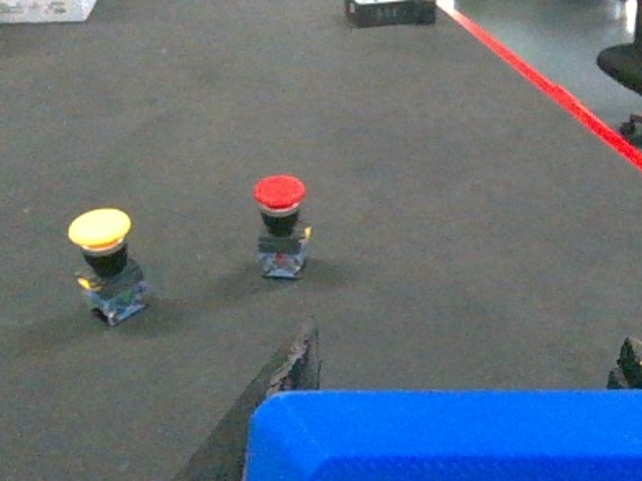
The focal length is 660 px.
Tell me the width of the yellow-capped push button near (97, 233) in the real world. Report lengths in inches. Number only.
1.5
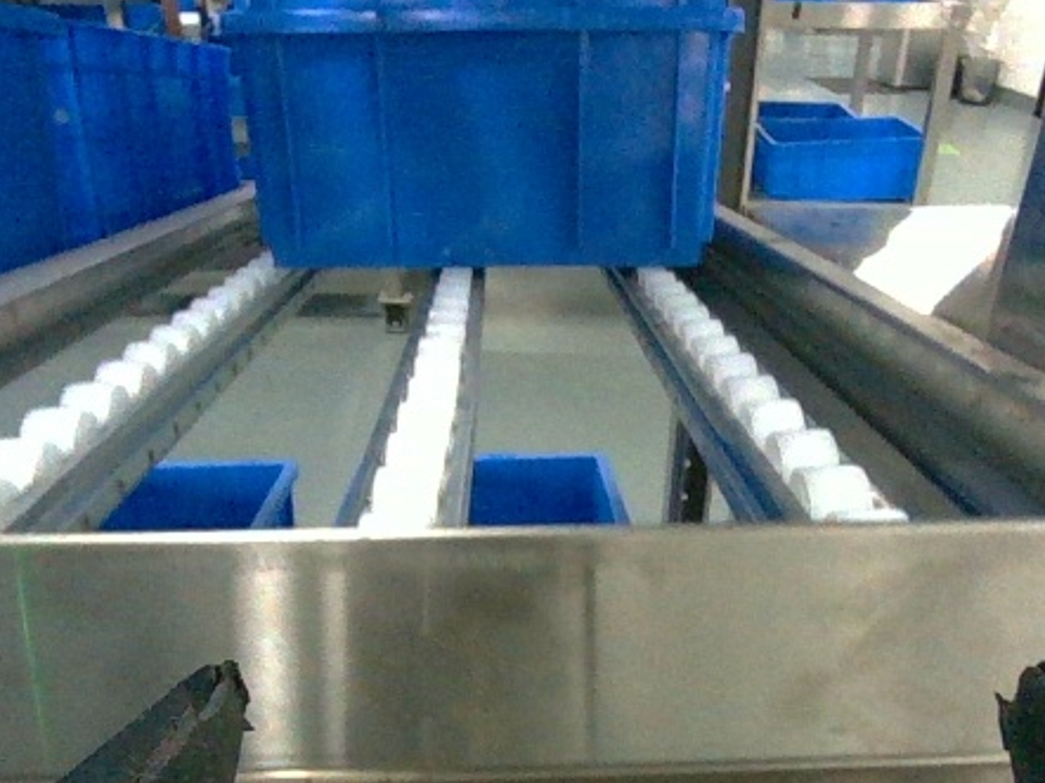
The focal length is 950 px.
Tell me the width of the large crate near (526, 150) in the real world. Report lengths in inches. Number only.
6.4
